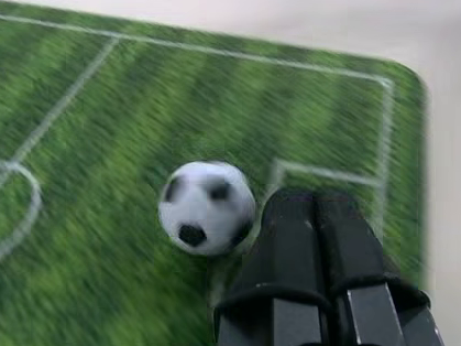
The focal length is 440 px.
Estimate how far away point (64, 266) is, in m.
0.108
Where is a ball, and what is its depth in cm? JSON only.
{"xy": [207, 201], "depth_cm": 9.6}
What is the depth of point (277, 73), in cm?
16.0
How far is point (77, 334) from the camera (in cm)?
9.7
